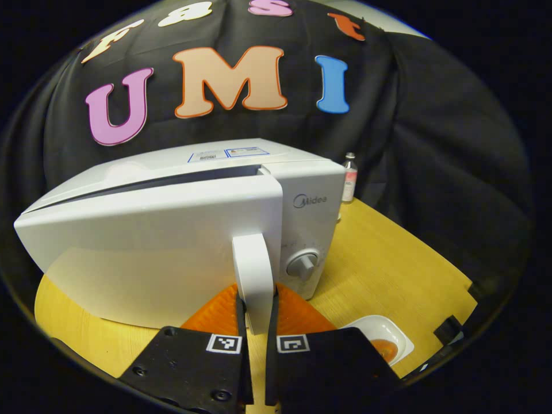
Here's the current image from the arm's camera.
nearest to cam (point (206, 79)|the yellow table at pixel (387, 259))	yellow table at pixel (387, 259)
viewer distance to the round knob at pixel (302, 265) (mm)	165
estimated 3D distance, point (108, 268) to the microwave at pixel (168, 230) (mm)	85
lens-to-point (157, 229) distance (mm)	95
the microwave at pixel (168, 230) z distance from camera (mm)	98
